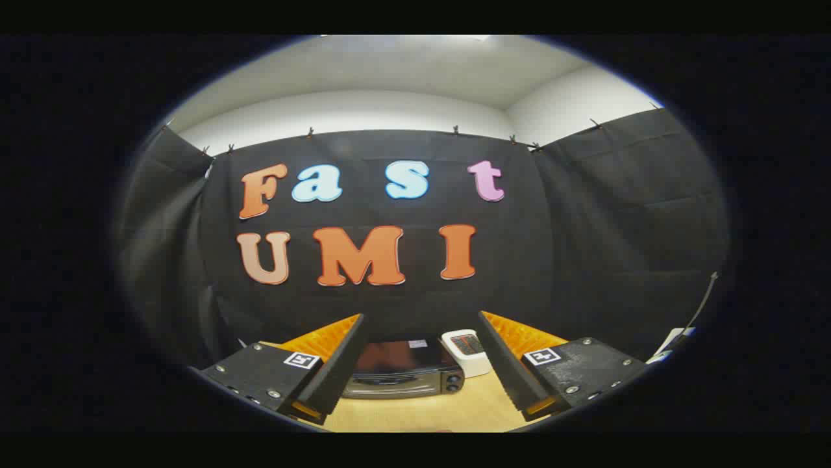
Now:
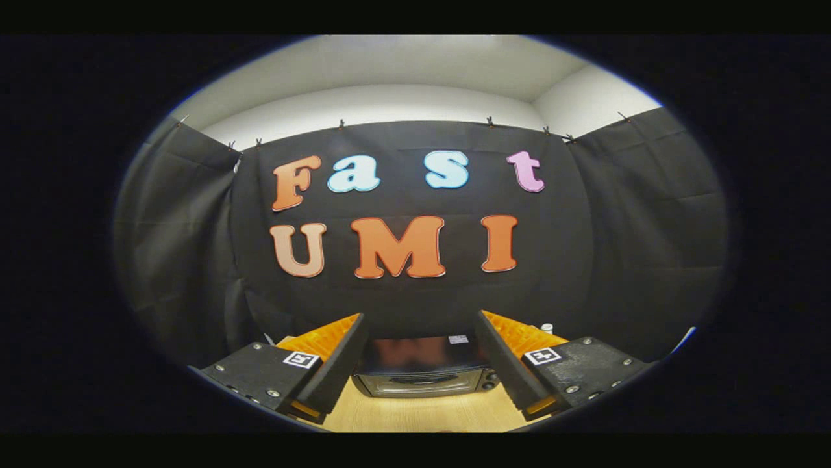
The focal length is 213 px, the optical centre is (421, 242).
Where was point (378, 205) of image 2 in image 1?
[339, 215]
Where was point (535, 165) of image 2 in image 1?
[496, 174]
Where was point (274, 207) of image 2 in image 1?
[241, 214]
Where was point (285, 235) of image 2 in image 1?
[252, 243]
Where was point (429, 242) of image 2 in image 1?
[388, 251]
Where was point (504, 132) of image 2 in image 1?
[469, 141]
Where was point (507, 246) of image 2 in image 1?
[465, 254]
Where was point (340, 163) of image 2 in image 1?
[305, 172]
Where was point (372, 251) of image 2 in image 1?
[333, 259]
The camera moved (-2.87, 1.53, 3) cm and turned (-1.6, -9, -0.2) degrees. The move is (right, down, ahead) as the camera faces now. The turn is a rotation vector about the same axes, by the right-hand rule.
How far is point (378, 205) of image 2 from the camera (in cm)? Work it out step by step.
Same point in image 1: (339, 215)
Lens distortion: small
With the camera's turn undone = (339, 215) rotated by (1.6, 9, 0.2) degrees = (375, 210)
Parallax in y = 210 - 205 = 5 px, too small to triangulate
Depth ≈ 80.6 cm
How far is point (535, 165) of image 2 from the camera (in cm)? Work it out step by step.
Same point in image 1: (496, 174)
Lens distortion: too large to triangulate
Depth ≈ 85.3 cm
